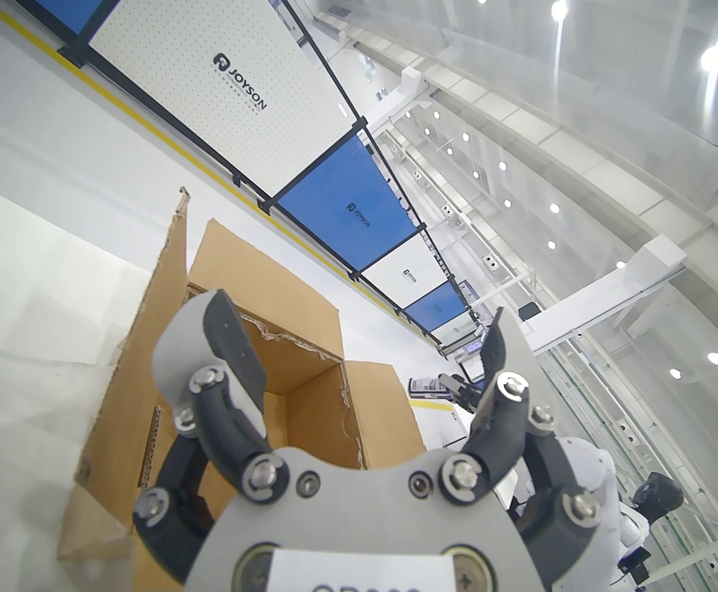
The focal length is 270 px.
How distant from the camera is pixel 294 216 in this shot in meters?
2.675

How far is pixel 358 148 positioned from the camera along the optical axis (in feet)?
7.657

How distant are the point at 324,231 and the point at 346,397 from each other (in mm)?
2665

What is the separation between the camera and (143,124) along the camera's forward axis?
5.348ft

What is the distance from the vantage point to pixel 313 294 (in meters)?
0.536

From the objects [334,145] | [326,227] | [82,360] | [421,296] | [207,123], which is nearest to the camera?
[82,360]

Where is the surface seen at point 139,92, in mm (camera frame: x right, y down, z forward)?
(-1462, -1313, 1591)

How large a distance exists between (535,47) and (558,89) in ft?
3.917

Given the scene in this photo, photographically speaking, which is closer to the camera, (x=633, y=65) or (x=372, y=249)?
(x=372, y=249)

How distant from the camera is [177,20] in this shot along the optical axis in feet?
4.527

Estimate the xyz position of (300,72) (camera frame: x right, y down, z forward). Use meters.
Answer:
(-0.452, -1.548, 1.776)

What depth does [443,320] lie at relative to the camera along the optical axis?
5504 mm

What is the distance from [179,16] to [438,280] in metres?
3.968

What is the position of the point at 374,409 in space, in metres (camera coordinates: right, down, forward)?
(0.016, 0.207, 0.486)

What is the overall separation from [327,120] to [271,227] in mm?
1004

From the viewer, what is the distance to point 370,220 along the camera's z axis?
9.910 ft

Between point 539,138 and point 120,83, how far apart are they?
8.929 meters

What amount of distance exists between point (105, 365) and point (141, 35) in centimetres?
213.4

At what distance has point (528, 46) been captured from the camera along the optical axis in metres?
6.303

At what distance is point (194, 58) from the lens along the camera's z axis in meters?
1.545

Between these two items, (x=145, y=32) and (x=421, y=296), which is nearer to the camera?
(x=145, y=32)

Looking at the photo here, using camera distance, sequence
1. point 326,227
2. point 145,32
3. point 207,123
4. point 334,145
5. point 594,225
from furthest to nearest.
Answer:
1. point 594,225
2. point 326,227
3. point 334,145
4. point 207,123
5. point 145,32

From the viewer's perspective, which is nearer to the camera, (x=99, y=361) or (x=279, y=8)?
(x=99, y=361)
